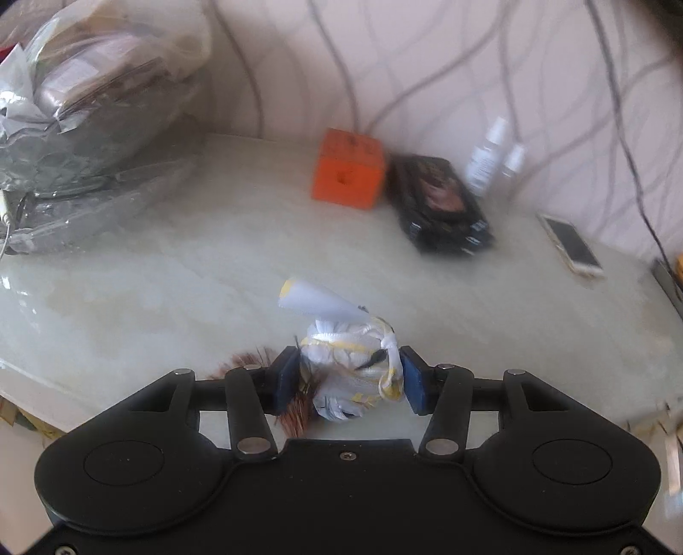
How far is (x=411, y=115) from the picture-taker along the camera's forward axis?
0.387 m

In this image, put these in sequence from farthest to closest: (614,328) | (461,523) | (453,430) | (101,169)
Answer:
(614,328) → (101,169) → (453,430) → (461,523)

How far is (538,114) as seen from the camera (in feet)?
1.219

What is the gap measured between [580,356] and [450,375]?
26.1cm

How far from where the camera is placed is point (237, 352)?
0.180m

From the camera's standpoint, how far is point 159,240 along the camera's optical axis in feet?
0.730

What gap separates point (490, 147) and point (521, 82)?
0.124 m

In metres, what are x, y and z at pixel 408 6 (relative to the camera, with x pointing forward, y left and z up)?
(0.287, -0.073, 0.341)

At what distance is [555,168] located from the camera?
1.405ft

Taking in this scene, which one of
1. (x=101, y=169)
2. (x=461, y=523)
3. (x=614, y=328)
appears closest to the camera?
(x=461, y=523)

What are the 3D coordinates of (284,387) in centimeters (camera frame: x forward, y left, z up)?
(10.5, 2.3, -3.7)

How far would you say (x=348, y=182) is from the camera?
30.9 centimetres

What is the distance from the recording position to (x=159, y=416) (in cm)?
6.4

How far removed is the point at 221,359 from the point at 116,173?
181mm

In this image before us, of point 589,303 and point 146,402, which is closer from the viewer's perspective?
point 146,402

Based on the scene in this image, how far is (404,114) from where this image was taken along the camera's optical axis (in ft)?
1.274

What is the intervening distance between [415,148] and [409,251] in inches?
8.09

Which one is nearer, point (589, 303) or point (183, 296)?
point (183, 296)

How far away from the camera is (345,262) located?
26.2 cm

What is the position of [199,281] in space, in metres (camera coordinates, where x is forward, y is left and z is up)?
(0.208, 0.106, -0.002)

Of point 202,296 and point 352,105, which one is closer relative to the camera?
point 202,296

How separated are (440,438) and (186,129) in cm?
38.6

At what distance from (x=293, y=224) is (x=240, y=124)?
0.221 m
